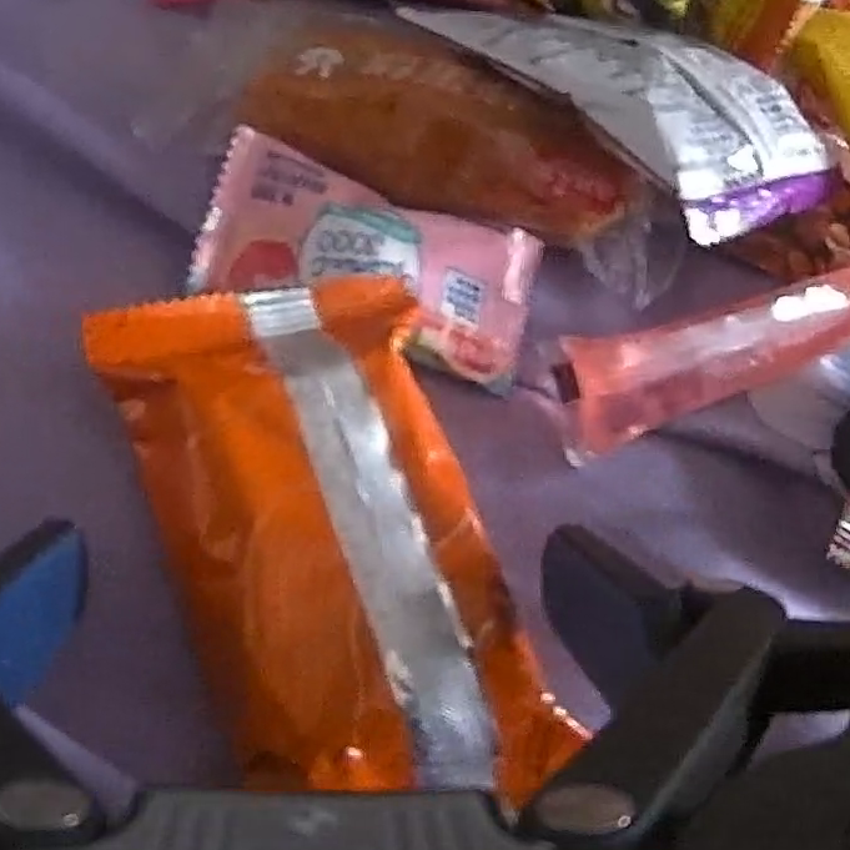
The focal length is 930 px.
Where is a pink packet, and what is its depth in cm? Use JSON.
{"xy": [283, 224], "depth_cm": 20.9}
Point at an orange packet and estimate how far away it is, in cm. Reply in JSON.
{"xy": [325, 544], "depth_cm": 14.5}
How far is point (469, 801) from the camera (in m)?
0.062
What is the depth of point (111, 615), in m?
0.170
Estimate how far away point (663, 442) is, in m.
0.204
